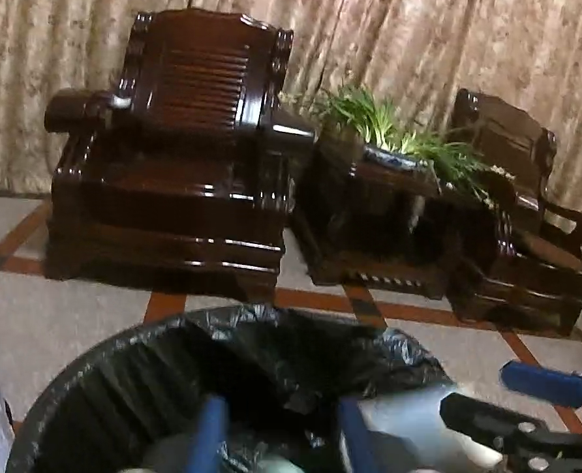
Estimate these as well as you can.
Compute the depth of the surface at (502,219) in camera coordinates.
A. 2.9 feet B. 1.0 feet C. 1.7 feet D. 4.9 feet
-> D
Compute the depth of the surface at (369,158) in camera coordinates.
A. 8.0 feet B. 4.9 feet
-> B
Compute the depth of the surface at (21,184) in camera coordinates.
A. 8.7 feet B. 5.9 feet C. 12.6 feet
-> B
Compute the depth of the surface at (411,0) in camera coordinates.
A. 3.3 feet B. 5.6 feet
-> B
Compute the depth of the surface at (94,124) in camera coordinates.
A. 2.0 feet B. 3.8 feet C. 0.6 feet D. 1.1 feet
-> B
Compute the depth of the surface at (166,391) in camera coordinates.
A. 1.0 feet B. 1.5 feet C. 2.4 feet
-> A
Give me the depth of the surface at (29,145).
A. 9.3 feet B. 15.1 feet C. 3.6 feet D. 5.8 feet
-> D
